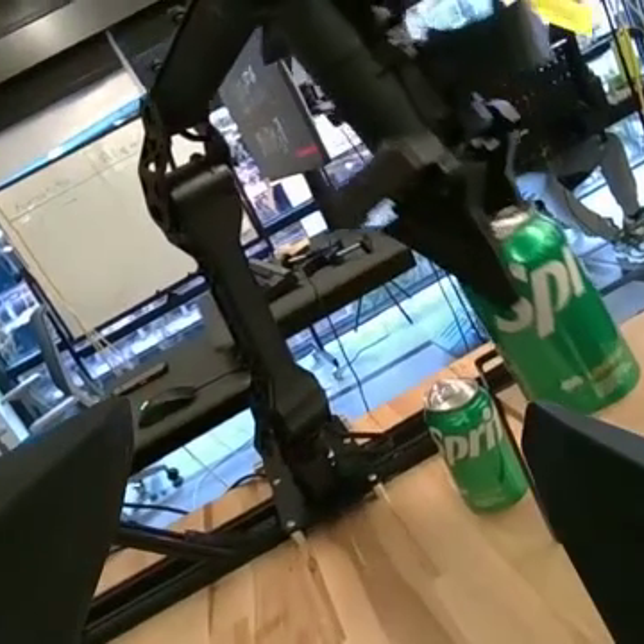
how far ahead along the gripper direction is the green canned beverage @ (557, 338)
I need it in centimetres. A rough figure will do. 20 centimetres
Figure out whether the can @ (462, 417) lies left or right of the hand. right
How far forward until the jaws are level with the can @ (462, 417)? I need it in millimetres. 354 millimetres
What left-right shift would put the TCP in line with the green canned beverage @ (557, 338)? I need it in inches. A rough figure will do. right: 5 inches
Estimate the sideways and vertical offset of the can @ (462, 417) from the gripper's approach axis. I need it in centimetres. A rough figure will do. right: 14 centimetres, then down: 20 centimetres
